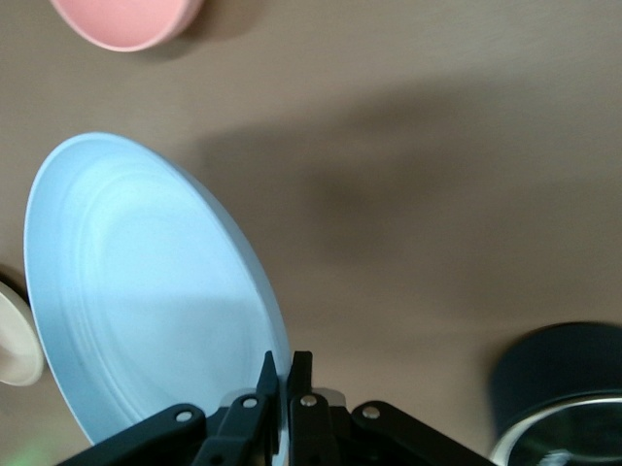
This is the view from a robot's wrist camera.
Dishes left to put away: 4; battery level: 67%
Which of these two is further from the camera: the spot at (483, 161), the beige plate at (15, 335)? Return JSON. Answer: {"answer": "beige plate at (15, 335)"}
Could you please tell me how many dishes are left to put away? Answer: There are 4 dishes left to put away.
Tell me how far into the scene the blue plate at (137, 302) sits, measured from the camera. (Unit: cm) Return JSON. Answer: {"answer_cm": 21.0}
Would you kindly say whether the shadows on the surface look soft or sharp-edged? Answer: Soft and blurry.
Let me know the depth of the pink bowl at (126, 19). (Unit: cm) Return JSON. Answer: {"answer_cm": 31.4}
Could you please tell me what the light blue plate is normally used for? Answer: Serving or holding food.
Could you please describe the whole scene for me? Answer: A black gripper is at the bottom of the view, by the lower edge of a tilted light blue plate. A pink round dish is partly visible at the top left, a cream round dish at the left edge, and a dark round container with a pale rim at the bottom right. They are set against a plain beige-brown surface with soft shadows.
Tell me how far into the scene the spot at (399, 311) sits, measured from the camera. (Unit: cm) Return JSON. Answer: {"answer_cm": 35.5}
